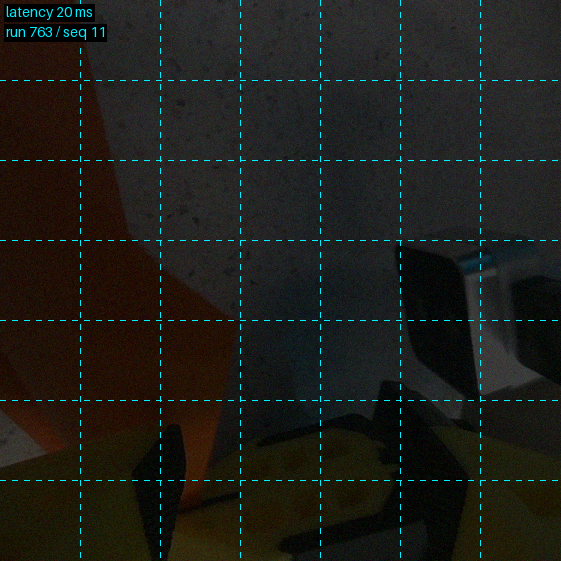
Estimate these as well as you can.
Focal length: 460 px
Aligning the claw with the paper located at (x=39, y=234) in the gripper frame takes 6.0 cm to the left and 3.5 cm up.
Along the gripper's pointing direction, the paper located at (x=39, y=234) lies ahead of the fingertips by 2.9 cm.
